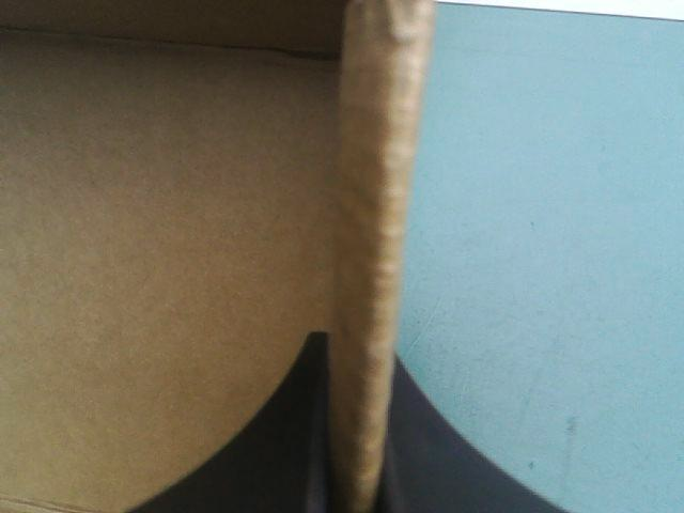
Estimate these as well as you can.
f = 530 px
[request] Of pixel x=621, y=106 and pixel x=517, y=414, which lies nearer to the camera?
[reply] pixel x=517, y=414
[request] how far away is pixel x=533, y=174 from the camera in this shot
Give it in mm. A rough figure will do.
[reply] about 425 mm
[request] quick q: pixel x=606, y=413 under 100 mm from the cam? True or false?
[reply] false
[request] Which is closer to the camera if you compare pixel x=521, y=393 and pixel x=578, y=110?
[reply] pixel x=521, y=393
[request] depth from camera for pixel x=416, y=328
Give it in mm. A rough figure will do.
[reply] about 391 mm
